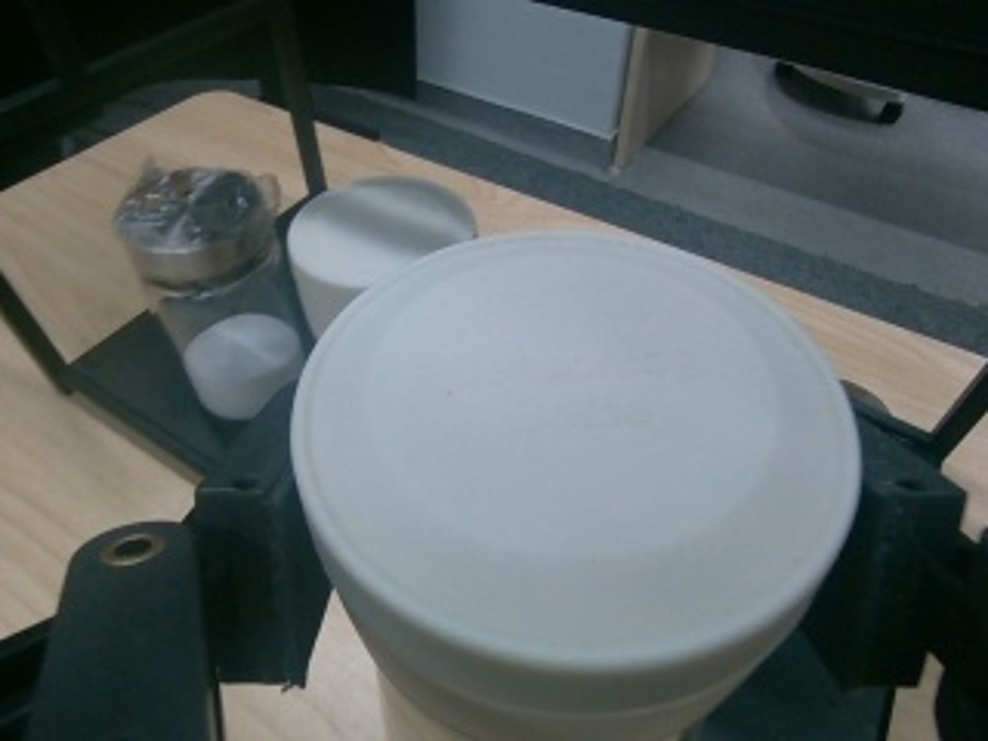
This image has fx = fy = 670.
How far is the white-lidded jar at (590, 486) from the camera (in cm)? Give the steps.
Actual size ~ 5.8 cm
Endpoints: (301, 486), (859, 486)
Apparent size = 859 - 301 = 558 px
Distance from the camera = focal length * actual size / apparent size = 670 * 5.8 / 558 = 7.0 cm
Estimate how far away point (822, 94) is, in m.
2.051
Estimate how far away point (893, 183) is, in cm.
170.7
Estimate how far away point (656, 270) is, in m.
0.092
